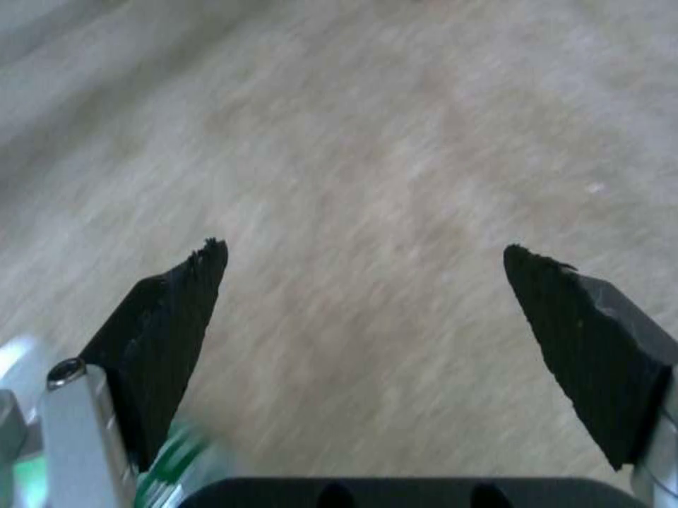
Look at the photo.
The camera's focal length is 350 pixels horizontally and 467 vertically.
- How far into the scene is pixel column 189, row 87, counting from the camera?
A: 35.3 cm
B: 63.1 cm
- A
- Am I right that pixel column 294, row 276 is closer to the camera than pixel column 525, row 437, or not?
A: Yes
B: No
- B
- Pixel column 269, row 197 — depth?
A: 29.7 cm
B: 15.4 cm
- A
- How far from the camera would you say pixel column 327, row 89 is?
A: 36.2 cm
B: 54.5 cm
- A
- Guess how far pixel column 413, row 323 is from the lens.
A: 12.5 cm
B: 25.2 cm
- B
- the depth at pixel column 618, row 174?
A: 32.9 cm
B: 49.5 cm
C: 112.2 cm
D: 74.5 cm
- A
